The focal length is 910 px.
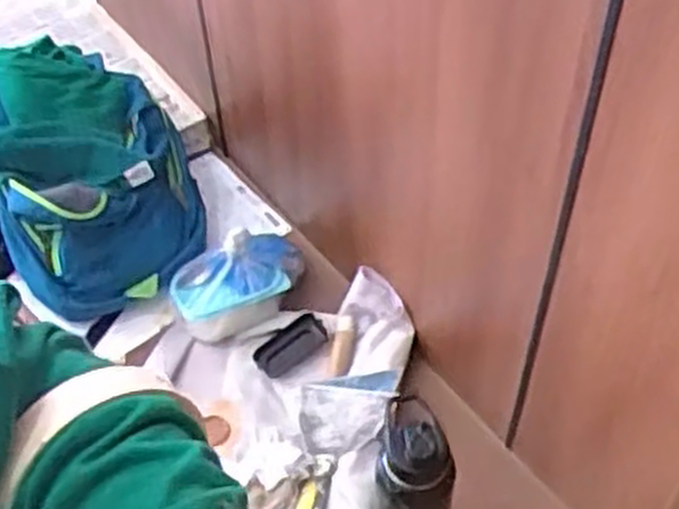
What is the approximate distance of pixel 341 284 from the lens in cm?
128.8

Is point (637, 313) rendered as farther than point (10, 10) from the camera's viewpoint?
No

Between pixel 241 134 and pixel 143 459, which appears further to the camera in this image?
pixel 241 134

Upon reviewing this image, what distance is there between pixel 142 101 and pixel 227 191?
197 millimetres

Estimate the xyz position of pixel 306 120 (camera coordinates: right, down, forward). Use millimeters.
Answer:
(-47, -189, 1281)

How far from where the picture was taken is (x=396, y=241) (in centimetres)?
121.4

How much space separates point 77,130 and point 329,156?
0.342 metres

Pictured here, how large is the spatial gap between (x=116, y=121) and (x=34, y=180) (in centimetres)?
14.1

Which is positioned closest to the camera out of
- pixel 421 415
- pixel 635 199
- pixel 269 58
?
pixel 635 199

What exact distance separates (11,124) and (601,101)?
749mm

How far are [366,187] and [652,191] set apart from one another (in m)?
0.533

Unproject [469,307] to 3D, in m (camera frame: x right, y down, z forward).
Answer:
(0.160, 0.065, 1.118)

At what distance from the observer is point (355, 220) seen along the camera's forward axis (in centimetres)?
127.5

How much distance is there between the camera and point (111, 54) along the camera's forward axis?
1.457 metres

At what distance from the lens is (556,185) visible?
2.747ft

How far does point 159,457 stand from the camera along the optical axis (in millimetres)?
311

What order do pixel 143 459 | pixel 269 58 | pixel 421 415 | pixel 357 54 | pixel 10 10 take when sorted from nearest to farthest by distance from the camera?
pixel 143 459 < pixel 421 415 < pixel 357 54 < pixel 269 58 < pixel 10 10

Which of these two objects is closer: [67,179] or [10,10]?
[67,179]

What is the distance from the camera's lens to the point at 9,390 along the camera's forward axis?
0.320 metres

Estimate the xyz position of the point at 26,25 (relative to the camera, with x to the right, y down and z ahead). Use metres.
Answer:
(-0.524, -0.384, 1.510)

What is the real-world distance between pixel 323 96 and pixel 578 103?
1.689 ft

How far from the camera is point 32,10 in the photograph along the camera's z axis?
1514 mm

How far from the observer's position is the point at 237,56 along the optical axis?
134.5 cm
